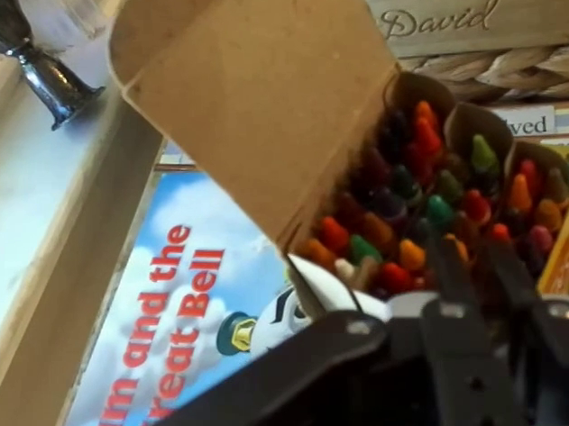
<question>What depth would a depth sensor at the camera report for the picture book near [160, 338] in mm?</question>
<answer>Roughly 329 mm.</answer>
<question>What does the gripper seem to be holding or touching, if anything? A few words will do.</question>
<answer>An open box of crayons</answer>
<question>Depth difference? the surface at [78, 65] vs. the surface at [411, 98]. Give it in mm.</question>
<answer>247 mm, approximately.</answer>
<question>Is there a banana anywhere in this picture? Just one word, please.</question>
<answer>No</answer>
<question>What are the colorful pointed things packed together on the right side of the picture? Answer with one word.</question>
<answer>Crayons</answer>
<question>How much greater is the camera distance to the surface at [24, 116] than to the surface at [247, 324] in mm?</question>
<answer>The surface at [24, 116] sits 123 mm further back.</answer>
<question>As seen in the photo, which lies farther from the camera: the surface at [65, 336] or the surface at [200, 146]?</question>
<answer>The surface at [65, 336].</answer>
